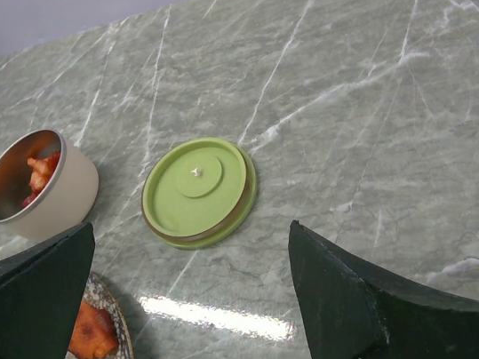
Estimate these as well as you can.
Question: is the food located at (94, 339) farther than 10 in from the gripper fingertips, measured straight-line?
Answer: no

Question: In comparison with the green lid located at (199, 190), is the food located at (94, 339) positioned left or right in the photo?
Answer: left

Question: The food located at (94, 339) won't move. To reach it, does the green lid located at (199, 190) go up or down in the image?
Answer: down

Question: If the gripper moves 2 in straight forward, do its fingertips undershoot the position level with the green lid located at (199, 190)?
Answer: yes

